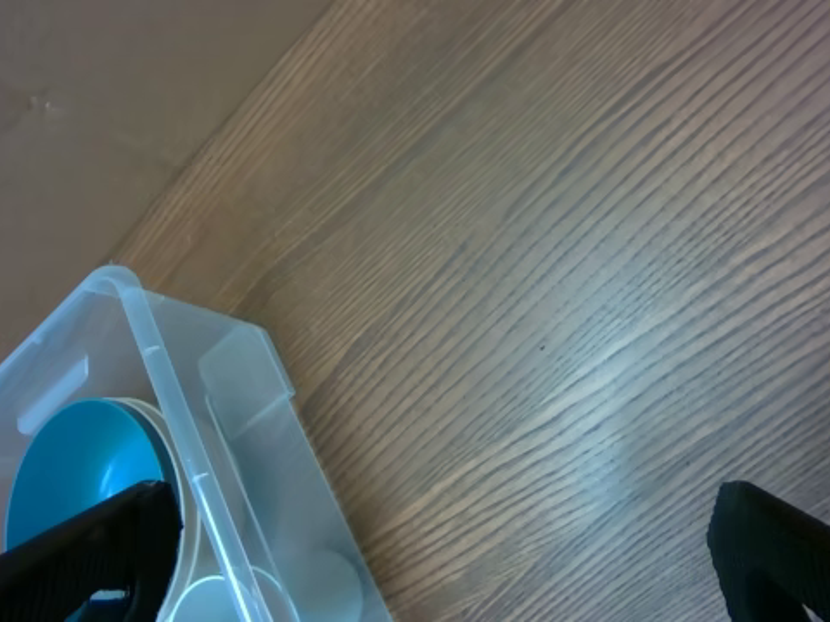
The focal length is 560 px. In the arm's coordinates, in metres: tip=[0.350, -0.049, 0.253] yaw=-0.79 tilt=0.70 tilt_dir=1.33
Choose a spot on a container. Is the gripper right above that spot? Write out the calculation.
Container: pixel (151, 346)
Spot straight below the gripper: (614, 430)
Offset right in the picture ≈ -0.242 m
Offset up in the picture ≈ 0.047 m
Picture right, in the arm's axes = (cos(yaw), sin(yaw)) = (cos(-0.79), sin(-0.79)) = (0.704, -0.710)
Picture up, in the arm's axes = (-sin(yaw), cos(yaw)) = (0.710, 0.704)
Move = offset right × picture right + offset up × picture up = -0.242 × (0.704, -0.710) + 0.047 × (0.710, 0.704) = (-0.137, 0.205) m
Goal = tip + move = (0.350, -0.049) + (-0.137, 0.205) = (0.213, 0.156) m
Length of the move = √((-0.137)² + 0.205²) = 0.247 m
Lined up (within 0.02 m)? 0.247 ≥ 0.02, so no
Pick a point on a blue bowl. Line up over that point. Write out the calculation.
Blue bowl: pixel (97, 450)
Spot straight below the gripper: (614, 430)
Offset right in the picture ≈ -0.380 m
Offset up in the picture ≈ -0.024 m
Picture right, in the arm's axes = (cos(yaw), sin(yaw)) = (cos(-0.79), sin(-0.79)) = (0.704, -0.710)
Picture up, in the arm's axes = (-sin(yaw), cos(yaw)) = (0.710, 0.704)
Move = offset right × picture right + offset up × picture up = -0.380 × (0.704, -0.710) + (-0.024) × (0.710, 0.704) = (-0.285, 0.253) m
Goal = tip + move = (0.350, -0.049) + (-0.285, 0.253) = (0.065, 0.204) m
Length of the move = √((-0.285)² + 0.253²) = 0.381 m
Already lined up (within 0.02 m)? 0.381 ≥ 0.02, so no
